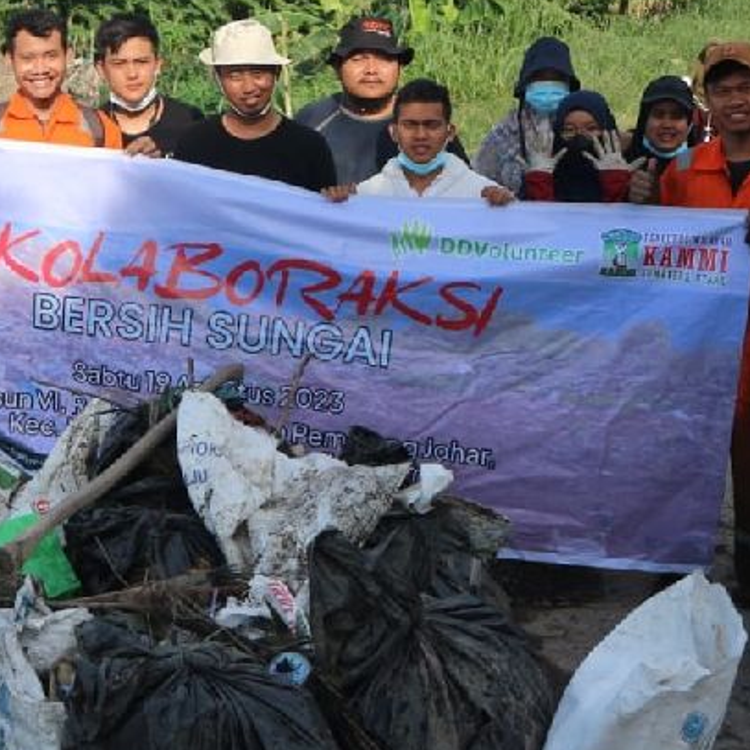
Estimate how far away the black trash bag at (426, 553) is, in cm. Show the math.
Edges: (362, 544), (496, 569)
Real size ≈ 34.7 cm
Size in pixels = √((496 − 362)² + (569 − 544)²) = 136 px
Focal length ≈ 1400 px
Distance from the camera = focal length × real size / size in pixels = 1400 × 34.7 / 136 = 357.2 cm
